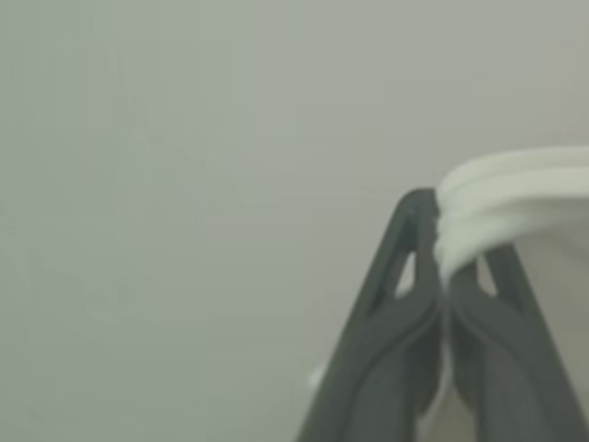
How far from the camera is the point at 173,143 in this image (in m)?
0.395

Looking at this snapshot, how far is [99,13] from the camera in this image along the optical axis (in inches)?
14.73

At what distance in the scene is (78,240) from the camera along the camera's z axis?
0.412 metres

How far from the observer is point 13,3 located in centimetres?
37.5

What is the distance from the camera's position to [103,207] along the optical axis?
40.6cm

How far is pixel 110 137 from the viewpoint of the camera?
0.394 metres

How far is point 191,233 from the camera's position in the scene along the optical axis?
413mm

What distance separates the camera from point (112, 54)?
0.381m

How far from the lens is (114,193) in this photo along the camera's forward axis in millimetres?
404
